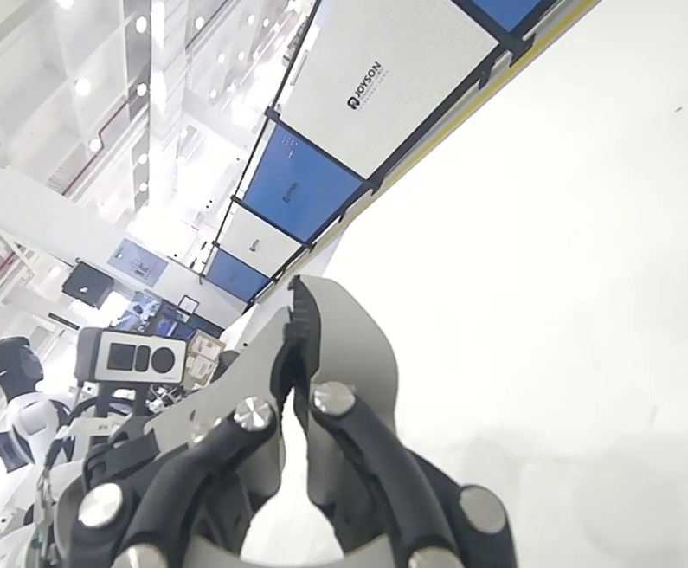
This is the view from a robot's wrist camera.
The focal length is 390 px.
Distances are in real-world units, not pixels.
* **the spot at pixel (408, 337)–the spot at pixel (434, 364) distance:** 5.5cm
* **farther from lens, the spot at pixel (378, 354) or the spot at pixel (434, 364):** the spot at pixel (434, 364)
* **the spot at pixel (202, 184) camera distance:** 538.8cm
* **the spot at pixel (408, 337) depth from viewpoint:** 34.7cm
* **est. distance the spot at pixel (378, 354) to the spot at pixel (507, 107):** 41.9cm
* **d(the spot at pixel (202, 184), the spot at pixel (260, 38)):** 213.1cm
